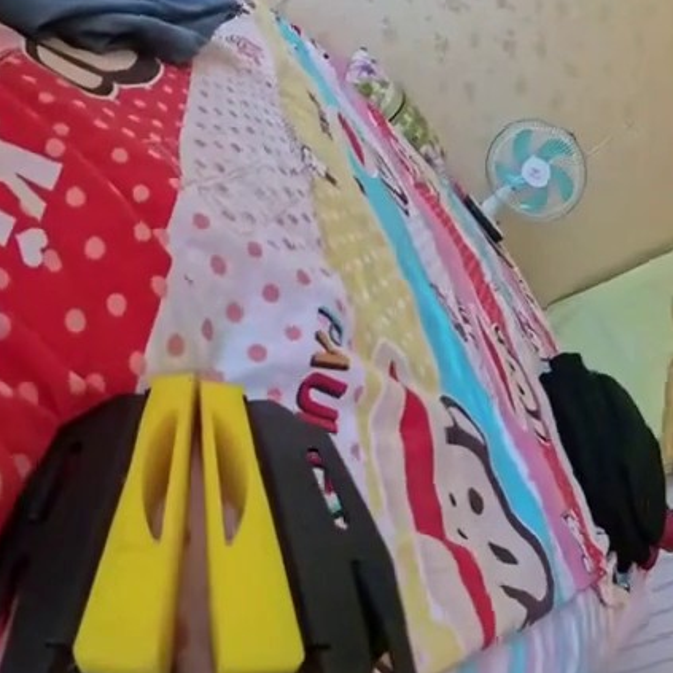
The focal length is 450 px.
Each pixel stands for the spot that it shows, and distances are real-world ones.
measured distance the spot at pixel [331, 46] to the spot at pixel [339, 143]: 126.8 cm
line length the spot at pixel [142, 128] to the spot at pixel [253, 80]: 33.9 cm
the spot at pixel [339, 143] observed depth: 66.0 cm
